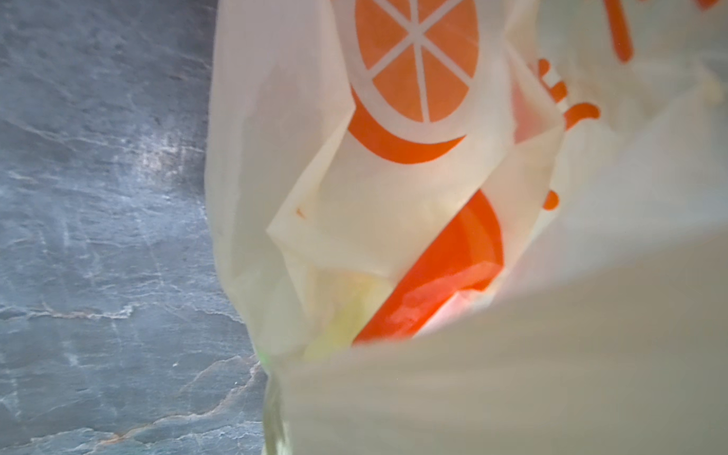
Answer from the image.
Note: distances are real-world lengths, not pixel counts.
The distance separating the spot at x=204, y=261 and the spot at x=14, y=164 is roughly 50 mm.
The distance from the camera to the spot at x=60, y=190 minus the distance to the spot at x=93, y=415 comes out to -51 mm.
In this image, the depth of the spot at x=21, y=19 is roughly 67 mm.
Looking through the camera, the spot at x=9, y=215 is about 89 mm away.
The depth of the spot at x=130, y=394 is 138 mm.
